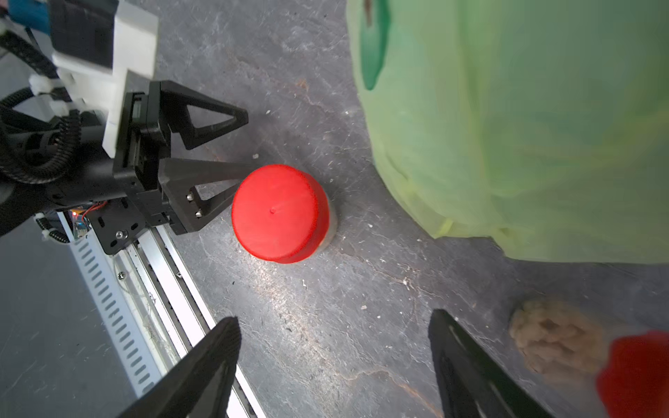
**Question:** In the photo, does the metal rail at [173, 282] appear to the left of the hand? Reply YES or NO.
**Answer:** YES.

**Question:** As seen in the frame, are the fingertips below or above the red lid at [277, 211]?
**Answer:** Below.

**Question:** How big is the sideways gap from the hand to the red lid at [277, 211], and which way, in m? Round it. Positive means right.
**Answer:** -0.04

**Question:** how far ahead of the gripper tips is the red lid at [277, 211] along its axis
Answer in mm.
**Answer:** 81

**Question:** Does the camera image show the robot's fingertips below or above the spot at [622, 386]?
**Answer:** Above.

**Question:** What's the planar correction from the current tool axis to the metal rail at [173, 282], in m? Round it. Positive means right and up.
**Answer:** [-0.20, -0.13]

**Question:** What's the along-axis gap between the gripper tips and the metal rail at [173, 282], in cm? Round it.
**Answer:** 16

